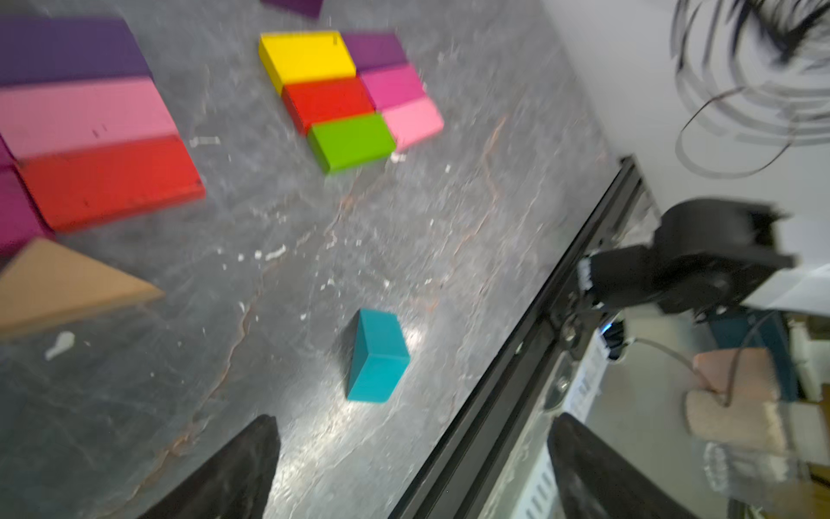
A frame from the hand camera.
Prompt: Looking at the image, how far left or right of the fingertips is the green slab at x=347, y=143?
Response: Should be 0.047 metres to the left.

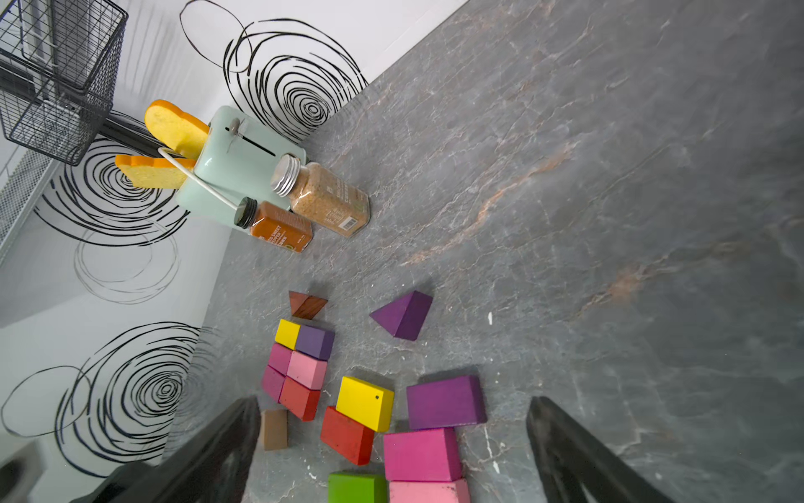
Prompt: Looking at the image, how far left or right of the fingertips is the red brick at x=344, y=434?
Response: Should be 0.047 metres to the left.

